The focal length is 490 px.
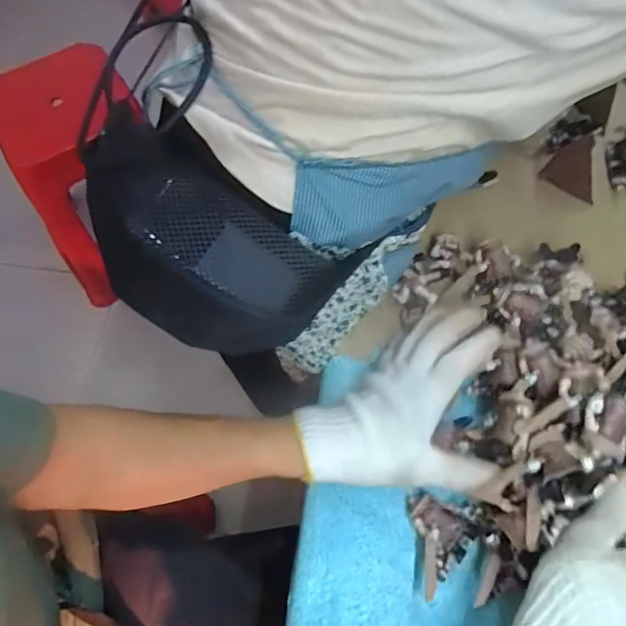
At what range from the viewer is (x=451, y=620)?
402mm

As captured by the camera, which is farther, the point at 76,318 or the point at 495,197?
the point at 76,318

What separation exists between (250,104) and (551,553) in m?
0.38

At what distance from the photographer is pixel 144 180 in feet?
1.16

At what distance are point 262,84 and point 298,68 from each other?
0.03m

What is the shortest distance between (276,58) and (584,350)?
0.35 metres

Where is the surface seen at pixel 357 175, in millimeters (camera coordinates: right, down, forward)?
(33, -101, 356)

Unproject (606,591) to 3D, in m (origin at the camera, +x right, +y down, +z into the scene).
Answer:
(0.196, 0.187, 0.327)

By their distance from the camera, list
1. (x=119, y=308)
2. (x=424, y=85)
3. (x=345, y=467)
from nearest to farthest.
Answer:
(x=424, y=85)
(x=345, y=467)
(x=119, y=308)

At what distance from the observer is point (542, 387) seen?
423mm

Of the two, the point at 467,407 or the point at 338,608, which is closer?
the point at 338,608

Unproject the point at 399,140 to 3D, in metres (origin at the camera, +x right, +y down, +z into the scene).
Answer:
(0.059, -0.117, 0.333)

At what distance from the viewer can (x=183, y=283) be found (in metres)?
0.37

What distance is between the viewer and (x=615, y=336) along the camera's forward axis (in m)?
0.44

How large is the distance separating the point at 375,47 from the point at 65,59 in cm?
98.1

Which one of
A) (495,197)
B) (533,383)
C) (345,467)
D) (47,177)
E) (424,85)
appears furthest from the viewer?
(47,177)

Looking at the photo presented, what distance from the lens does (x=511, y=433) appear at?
0.39 metres

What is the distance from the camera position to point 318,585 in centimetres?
41.8

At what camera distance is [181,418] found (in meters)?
0.43

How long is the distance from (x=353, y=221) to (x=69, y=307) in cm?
120.6

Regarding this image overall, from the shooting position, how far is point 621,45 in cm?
31.1

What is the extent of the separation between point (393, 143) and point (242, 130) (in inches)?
4.09

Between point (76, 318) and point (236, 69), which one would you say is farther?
point (76, 318)
